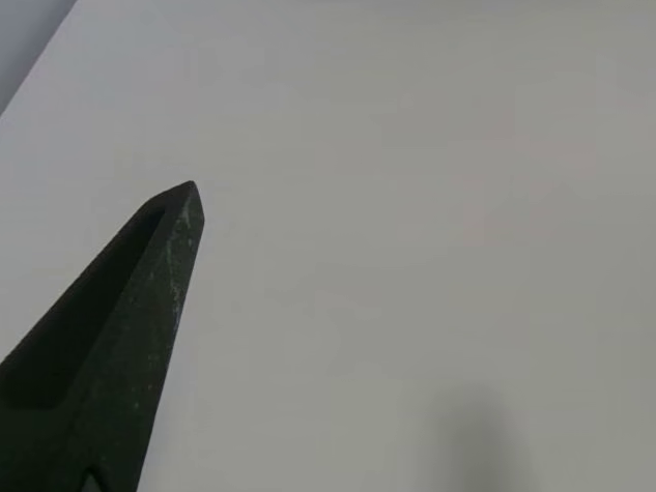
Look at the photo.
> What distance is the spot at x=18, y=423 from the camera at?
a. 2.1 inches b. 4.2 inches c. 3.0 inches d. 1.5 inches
c
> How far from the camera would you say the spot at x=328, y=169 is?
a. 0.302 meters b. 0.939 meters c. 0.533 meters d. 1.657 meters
a
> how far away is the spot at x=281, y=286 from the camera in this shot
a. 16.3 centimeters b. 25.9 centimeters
b
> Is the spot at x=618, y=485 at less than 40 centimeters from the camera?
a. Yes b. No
a
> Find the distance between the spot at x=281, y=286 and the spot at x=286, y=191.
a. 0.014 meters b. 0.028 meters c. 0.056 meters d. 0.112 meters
c
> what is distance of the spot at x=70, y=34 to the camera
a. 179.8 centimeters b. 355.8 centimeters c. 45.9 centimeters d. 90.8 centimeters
c
